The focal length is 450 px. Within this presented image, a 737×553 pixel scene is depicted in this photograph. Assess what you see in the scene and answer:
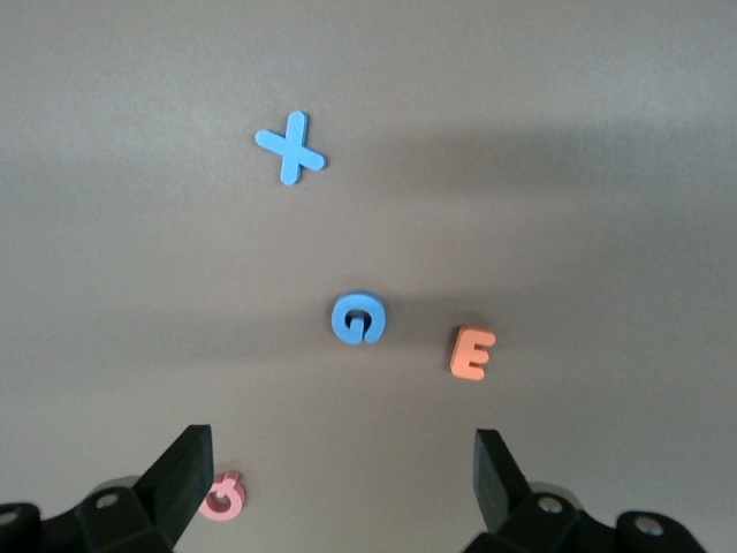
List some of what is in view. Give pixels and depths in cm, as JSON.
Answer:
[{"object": "blue letter", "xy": [359, 319], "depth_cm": 26.4}]

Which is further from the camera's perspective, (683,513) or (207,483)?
(683,513)

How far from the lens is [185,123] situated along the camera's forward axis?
0.24m

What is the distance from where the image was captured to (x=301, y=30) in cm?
22.5

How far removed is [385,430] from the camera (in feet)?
0.96

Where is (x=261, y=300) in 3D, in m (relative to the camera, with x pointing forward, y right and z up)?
(0.268, -0.066, -0.011)

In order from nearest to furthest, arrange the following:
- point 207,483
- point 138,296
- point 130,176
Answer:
point 207,483, point 130,176, point 138,296

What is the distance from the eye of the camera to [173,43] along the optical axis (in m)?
0.23

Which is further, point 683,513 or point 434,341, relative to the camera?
point 683,513

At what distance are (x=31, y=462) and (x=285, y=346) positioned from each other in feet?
0.67

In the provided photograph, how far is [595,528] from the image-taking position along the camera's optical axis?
10.3 cm

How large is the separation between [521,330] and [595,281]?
51 mm

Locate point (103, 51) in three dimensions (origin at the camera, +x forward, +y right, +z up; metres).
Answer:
(0.229, -0.139, 0.119)

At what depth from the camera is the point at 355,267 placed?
26.1 cm

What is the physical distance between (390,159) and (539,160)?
8.1cm

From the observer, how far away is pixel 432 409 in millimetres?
288

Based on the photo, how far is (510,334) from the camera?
27.1 cm

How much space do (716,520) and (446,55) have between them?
14.06 inches
